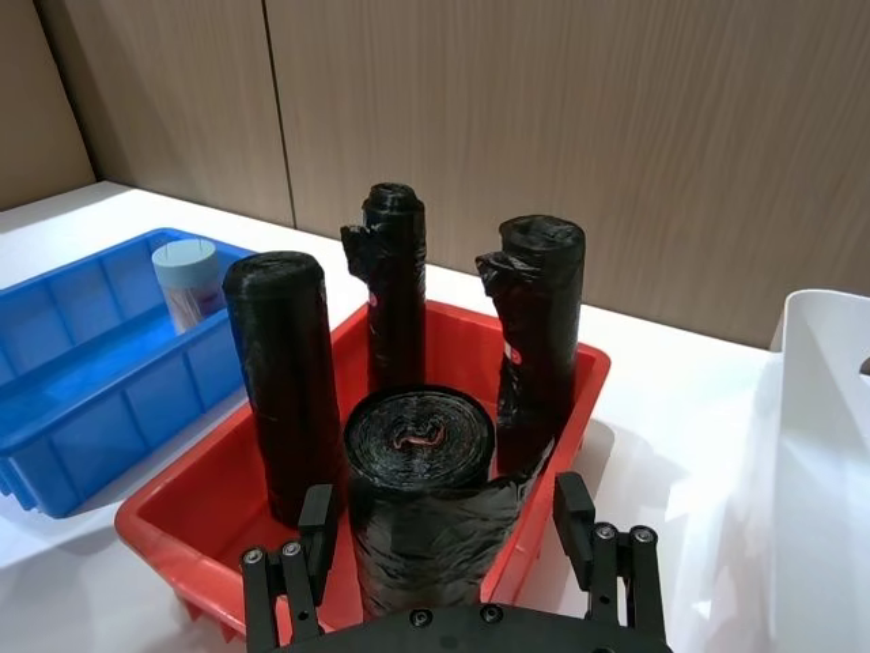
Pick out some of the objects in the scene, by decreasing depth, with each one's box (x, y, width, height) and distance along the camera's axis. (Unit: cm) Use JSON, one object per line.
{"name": "blue plastic bin", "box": [0, 230, 242, 287], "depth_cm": 43.4}
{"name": "clear toothpick container", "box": [152, 238, 74, 95], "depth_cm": 41.6}
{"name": "black garbage bag roll", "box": [341, 184, 84, 208], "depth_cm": 32.8}
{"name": "white plastic bin", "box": [771, 290, 99, 363], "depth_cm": 31.5}
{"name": "black garbage bag roll", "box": [476, 215, 110, 257], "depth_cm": 27.5}
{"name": "red plastic bin", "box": [116, 302, 494, 337], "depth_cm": 27.1}
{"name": "black garbage bag roll", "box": [223, 252, 124, 276], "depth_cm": 23.1}
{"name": "black garbage bag roll", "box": [345, 385, 195, 234], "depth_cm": 14.3}

